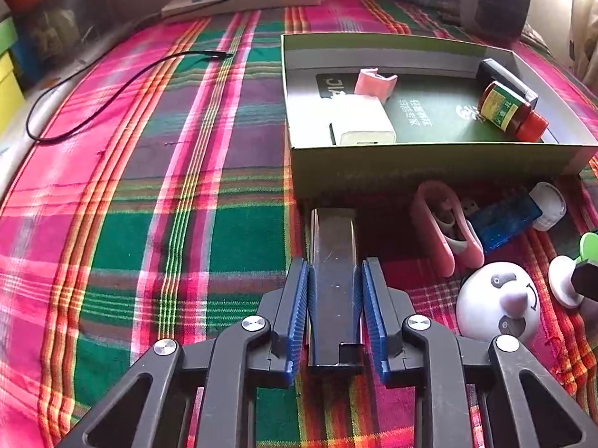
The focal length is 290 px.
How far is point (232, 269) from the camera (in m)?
0.128
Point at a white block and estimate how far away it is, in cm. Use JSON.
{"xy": [364, 123], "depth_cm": 16.2}
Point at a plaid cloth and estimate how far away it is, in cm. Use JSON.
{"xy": [166, 225], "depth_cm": 13.9}
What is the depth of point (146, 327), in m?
0.105
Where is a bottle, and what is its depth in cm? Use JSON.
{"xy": [513, 109], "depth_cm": 18.3}
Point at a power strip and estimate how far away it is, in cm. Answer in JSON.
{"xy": [242, 0], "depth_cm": 36.0}
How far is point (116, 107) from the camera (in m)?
0.205
